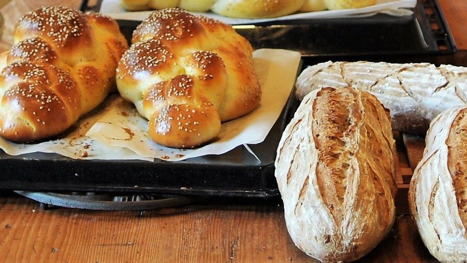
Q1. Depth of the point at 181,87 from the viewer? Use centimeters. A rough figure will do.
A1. Around 100 centimeters.

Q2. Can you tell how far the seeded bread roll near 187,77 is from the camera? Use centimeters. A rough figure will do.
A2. 102 centimeters from the camera.

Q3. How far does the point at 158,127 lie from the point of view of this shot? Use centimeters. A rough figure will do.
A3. Roughly 98 centimeters from the viewpoint.

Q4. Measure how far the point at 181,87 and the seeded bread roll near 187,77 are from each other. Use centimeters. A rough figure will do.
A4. 2 centimeters

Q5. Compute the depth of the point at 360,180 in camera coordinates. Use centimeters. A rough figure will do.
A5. Looks like 86 centimeters.

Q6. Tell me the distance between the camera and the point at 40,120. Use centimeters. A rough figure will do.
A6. Roughly 98 centimeters from the viewpoint.

